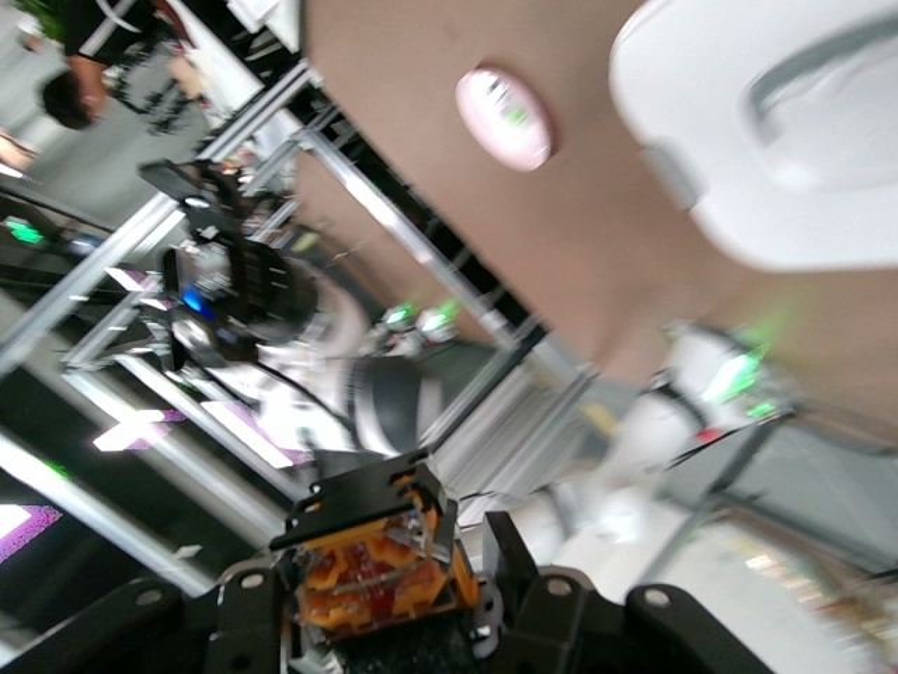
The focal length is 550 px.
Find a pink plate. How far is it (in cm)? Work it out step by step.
Location: (503, 121)
Opposite edges: (470, 70), (541, 164)
Apparent size = √((541 − 470)² + (164 − 70)²) = 118 px
Real size ≈ 18.1 cm
Depth = focal length × real size ÷ apparent size = 550 × 18.1 ÷ 118 = 84.4 cm
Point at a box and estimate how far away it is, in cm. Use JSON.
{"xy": [785, 127], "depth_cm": 35.2}
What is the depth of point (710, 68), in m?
0.356
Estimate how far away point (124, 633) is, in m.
0.098
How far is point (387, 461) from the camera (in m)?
0.150
